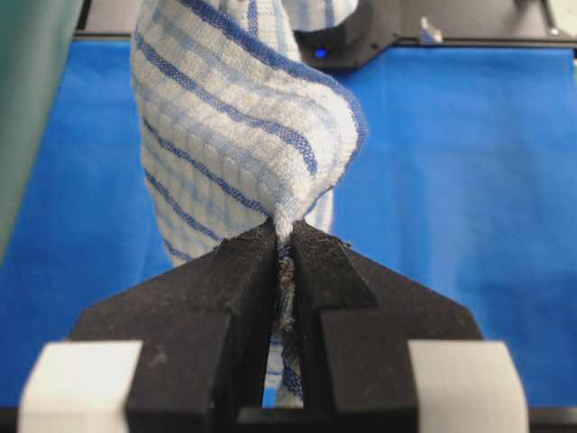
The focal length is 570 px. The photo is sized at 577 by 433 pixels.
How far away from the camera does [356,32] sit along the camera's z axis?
752 millimetres

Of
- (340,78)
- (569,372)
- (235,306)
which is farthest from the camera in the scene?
(340,78)

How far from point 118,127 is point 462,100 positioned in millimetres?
439

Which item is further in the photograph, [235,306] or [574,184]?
[574,184]

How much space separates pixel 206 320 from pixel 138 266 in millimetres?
537

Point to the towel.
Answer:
(235, 135)

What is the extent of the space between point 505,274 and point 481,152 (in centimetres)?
16.3

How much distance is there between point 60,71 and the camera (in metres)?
0.753

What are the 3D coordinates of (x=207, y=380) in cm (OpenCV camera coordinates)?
(-1.0, 2.3, 7.8)

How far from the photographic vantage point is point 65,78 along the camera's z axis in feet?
2.521

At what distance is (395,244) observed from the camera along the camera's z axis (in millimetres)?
619

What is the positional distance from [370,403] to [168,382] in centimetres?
2.6

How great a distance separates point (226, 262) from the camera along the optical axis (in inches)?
4.72

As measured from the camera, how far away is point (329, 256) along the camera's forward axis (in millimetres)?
123

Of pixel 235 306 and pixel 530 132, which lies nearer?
pixel 235 306

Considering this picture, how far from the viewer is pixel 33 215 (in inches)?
25.59

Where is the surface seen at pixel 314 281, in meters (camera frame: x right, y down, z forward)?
(0.007, 0.013, 0.107)

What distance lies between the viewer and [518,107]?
0.725 meters
